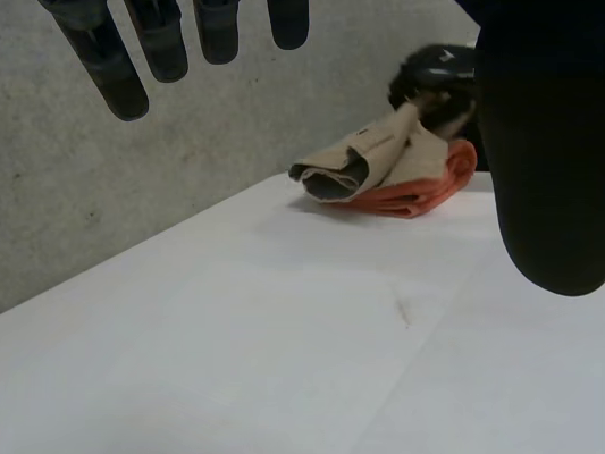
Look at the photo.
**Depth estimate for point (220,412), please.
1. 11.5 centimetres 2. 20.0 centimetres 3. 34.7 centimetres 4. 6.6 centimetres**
3.

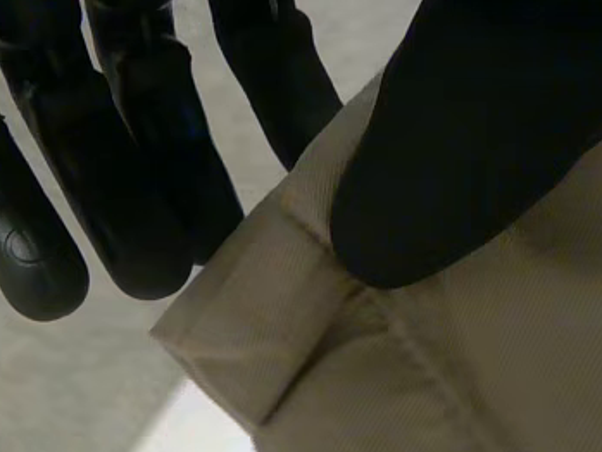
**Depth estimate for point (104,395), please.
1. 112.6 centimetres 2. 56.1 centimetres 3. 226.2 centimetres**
2.

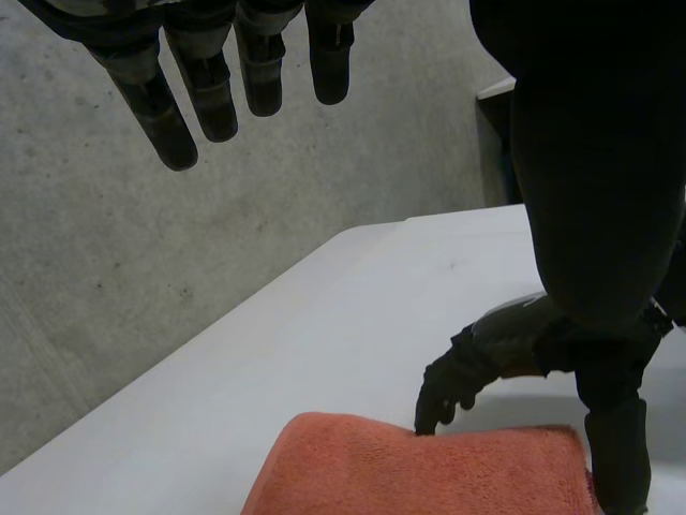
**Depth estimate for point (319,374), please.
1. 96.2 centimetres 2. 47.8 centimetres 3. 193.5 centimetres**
2.

